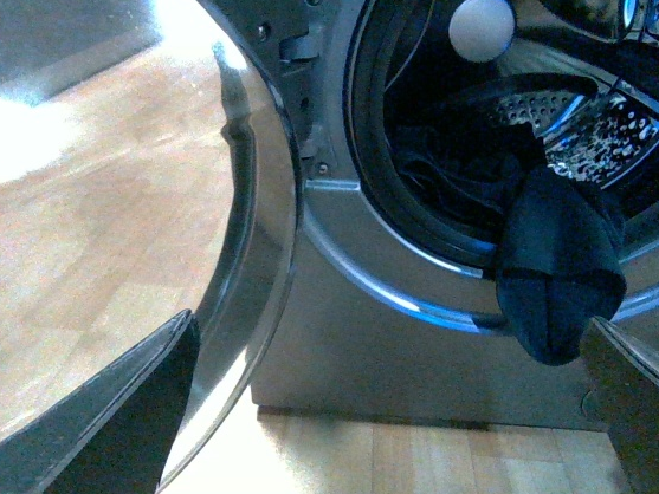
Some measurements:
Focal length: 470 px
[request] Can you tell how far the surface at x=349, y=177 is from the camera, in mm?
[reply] Estimated at 447mm.
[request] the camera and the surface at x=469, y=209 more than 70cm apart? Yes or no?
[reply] No
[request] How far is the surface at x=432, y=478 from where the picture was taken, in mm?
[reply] Roughly 593mm from the viewpoint.
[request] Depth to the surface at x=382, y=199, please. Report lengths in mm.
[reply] The depth is 469mm.
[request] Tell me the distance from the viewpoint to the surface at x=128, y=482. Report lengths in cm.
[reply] 7.6cm.
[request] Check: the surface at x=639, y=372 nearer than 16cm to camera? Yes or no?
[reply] Yes
